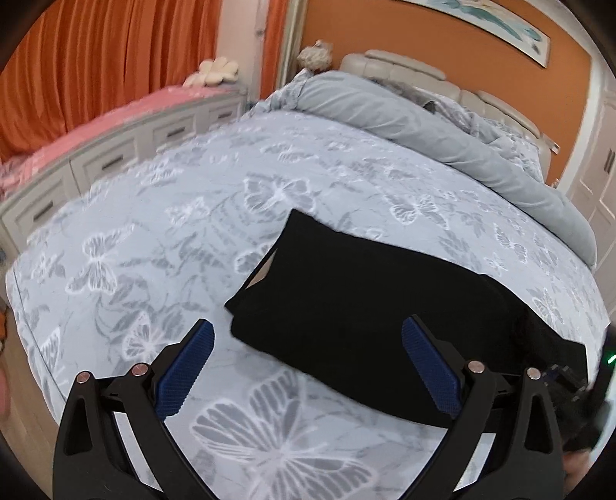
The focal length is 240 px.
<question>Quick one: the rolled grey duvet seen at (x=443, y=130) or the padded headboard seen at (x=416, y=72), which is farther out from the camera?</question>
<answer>The padded headboard.</answer>
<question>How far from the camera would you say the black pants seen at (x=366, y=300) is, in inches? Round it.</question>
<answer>Approximately 10 inches.</answer>
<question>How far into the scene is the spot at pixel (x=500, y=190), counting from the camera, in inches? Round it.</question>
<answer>Approximately 27 inches.</answer>
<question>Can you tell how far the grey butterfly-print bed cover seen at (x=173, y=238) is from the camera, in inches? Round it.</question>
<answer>Approximately 12 inches.</answer>
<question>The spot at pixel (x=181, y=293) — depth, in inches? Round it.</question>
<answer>Approximately 9 inches.</answer>
